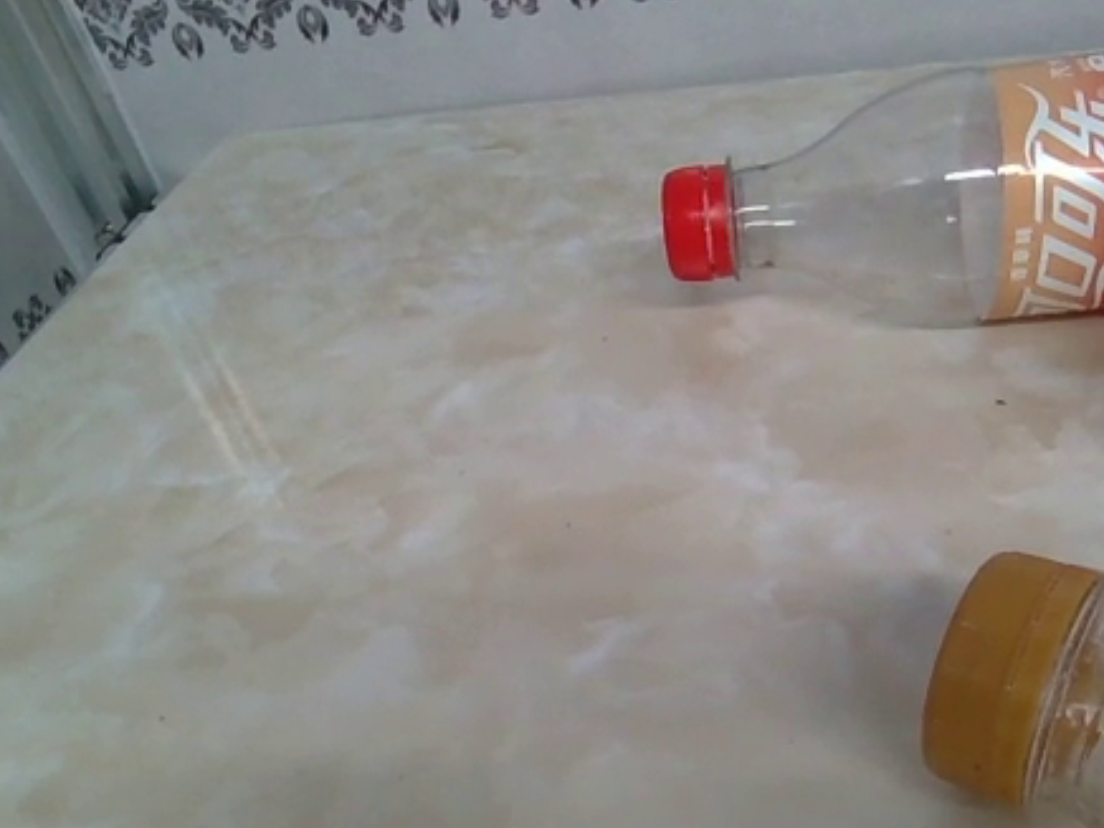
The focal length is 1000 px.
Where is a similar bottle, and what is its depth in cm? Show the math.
Pixel: (983, 193)
Opposite edges: (1055, 59), (1083, 309)
Apparent size = √((1083 - 1055)² + (309 - 59)²) = 252 px
Real size ≈ 6.0 cm
Distance = focal length · real size / apparent size = 1000 · 6.0 / 252 = 23.8 cm
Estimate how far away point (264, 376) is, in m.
0.307
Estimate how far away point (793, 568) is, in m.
0.219
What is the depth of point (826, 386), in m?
0.263
